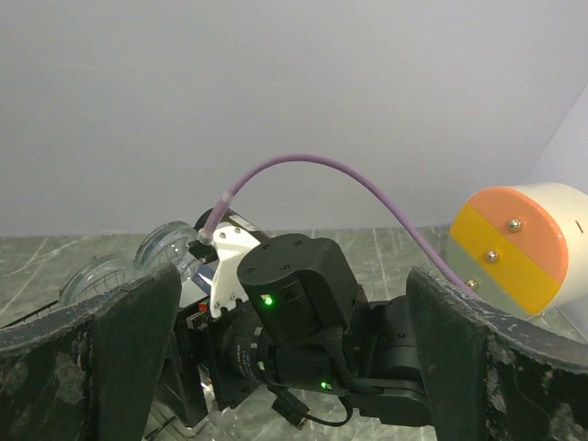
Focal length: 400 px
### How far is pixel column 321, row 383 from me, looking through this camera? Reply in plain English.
In camera coordinates, pixel column 321, row 383 has a depth of 27.5 centimetres.

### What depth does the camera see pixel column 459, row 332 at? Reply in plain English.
The estimated depth of pixel column 459, row 332 from the camera is 9.6 centimetres.

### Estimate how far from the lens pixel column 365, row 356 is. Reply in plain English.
The scene depth at pixel column 365, row 356 is 26.7 centimetres.

